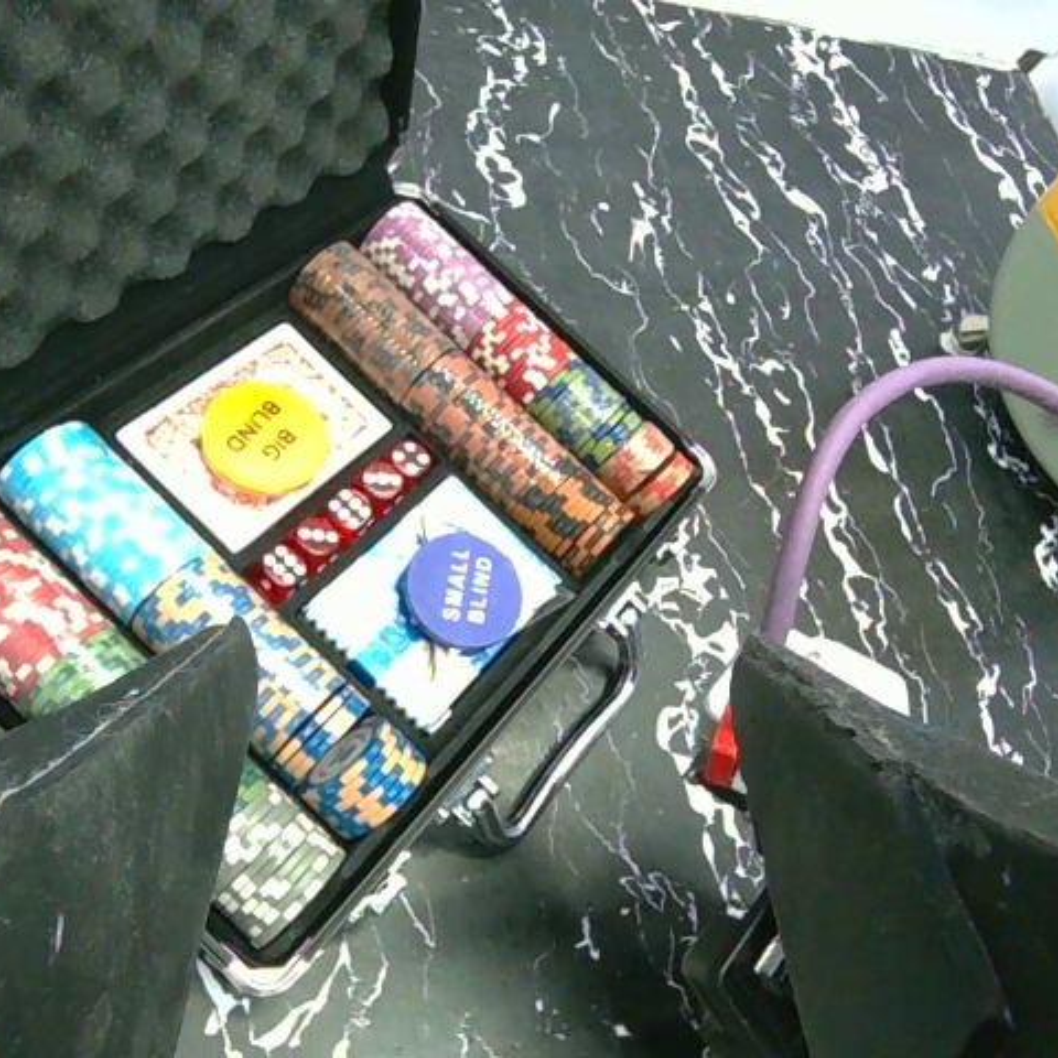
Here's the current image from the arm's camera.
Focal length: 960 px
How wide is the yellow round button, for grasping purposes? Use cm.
Approx. 4.8 cm.
